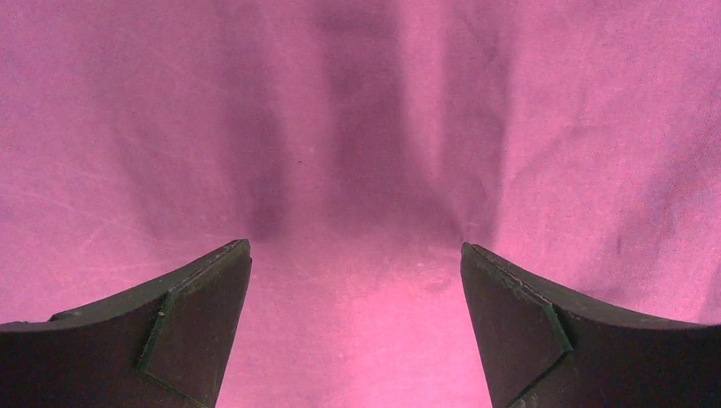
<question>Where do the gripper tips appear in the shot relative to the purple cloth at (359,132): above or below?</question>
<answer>below</answer>
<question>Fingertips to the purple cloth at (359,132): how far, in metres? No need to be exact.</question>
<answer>0.05 m</answer>
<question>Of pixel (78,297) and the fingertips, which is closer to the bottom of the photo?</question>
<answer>pixel (78,297)</answer>
